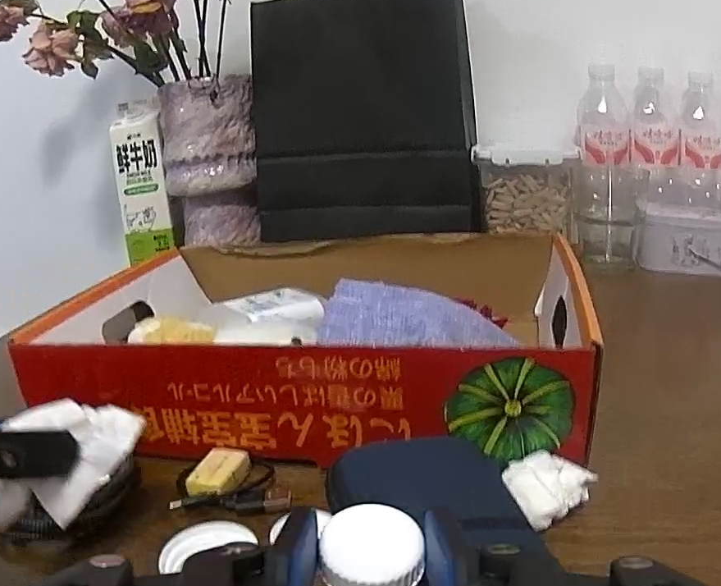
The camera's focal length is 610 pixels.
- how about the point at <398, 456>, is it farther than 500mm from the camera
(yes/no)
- no
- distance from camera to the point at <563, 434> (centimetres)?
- 26.1cm
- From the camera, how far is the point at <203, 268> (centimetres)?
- 53.4cm
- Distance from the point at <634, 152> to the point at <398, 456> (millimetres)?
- 557mm
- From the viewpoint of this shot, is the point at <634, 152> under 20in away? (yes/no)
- no
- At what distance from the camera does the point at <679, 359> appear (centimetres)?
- 39.1cm
